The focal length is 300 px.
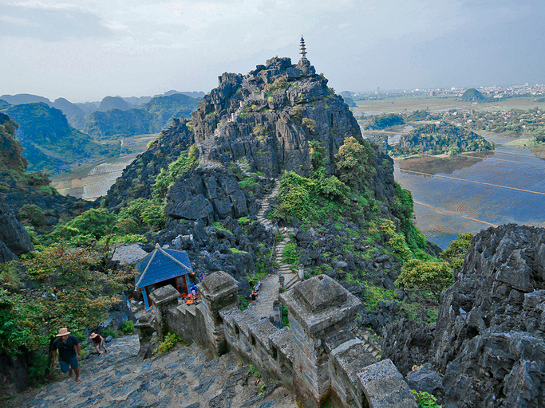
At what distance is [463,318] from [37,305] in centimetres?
1027

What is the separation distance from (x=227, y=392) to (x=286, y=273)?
12725 millimetres

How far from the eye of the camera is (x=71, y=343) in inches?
272

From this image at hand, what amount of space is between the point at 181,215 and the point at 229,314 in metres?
15.4

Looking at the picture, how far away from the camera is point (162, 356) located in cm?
774

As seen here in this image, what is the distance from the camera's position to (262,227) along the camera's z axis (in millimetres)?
21383

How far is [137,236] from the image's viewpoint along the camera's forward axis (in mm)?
19637

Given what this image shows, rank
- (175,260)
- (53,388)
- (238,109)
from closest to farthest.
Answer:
(53,388) < (175,260) < (238,109)

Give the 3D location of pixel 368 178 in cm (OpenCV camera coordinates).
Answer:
(995, -272, 3132)

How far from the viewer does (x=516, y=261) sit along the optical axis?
7.34 meters

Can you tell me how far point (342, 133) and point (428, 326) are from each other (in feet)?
82.7

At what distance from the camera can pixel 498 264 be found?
8.06m

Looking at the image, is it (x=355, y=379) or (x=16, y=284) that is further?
(x=16, y=284)

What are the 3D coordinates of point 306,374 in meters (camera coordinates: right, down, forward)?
(0.45, 2.28, 4.03)

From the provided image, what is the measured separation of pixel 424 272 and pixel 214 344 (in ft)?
43.6

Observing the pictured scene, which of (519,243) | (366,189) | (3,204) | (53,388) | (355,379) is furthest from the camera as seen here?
(366,189)

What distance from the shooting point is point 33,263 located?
9.84 m

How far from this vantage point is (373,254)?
2204cm

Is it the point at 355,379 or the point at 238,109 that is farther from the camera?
the point at 238,109

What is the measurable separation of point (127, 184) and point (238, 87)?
21957mm

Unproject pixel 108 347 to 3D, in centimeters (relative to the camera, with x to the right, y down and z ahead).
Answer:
(-546, 477, 992)

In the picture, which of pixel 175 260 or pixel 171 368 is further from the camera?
pixel 175 260

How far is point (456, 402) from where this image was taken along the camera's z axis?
421 centimetres
